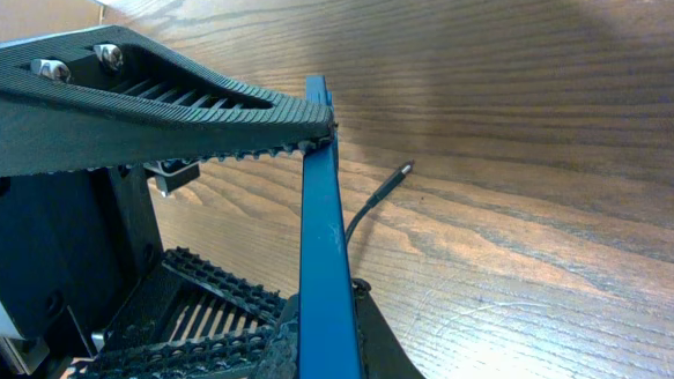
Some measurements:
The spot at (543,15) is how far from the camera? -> 0.207 m
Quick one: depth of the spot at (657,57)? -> 0.174 m
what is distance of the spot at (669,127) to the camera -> 0.167 m
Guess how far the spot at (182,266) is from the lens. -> 0.146 m
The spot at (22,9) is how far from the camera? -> 0.637 m
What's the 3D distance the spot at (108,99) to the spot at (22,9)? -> 0.828 m
